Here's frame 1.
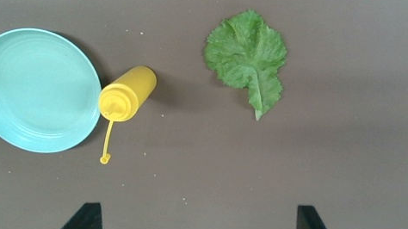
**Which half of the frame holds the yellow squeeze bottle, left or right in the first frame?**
Left.

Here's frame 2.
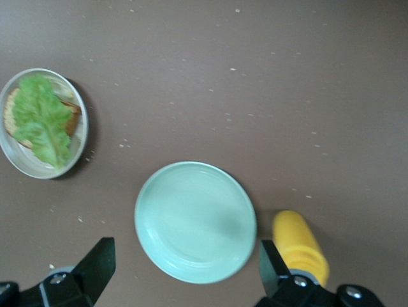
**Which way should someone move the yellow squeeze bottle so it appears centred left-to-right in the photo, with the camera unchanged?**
Left.

